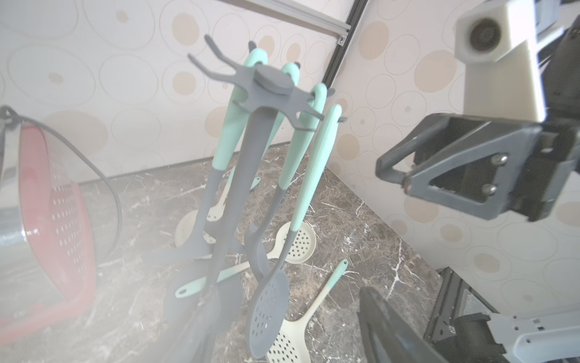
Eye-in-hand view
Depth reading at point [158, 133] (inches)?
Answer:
It's roughly 21.6 inches from the lens.
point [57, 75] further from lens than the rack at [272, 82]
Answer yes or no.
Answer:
yes
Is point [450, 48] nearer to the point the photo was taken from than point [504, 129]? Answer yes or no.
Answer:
no
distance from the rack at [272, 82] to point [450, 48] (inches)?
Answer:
About 27.2 inches apart.
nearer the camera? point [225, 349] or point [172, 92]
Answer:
Point [225, 349] is the nearer one.
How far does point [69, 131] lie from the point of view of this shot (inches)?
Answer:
Close to 16.6 inches.
